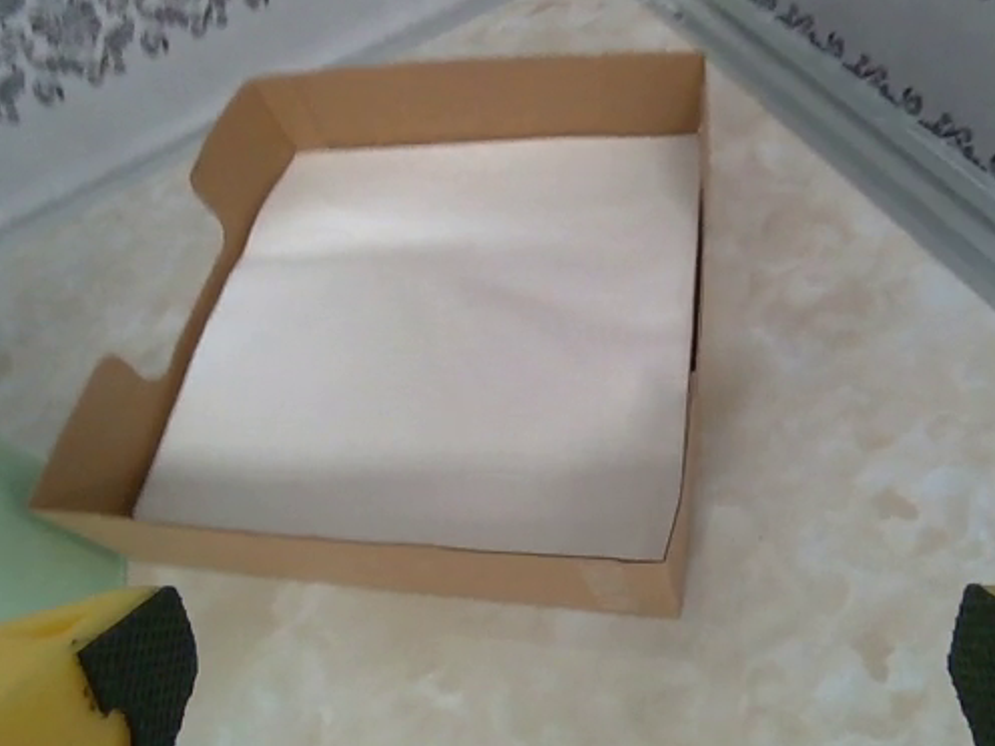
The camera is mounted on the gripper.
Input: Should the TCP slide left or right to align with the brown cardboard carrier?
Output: right
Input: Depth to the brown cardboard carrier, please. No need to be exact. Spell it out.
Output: thirty-four centimetres
